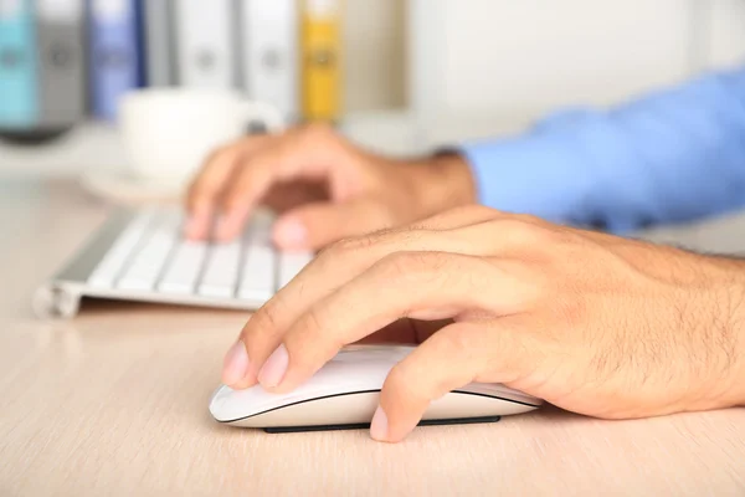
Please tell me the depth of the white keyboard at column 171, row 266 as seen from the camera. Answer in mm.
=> About 726 mm.
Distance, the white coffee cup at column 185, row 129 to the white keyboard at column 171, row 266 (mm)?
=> About 306 mm.
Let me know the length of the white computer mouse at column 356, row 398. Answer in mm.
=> About 113 mm.
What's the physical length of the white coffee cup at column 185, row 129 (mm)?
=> About 100 mm.
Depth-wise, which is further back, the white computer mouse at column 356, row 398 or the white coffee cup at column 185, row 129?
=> The white coffee cup.
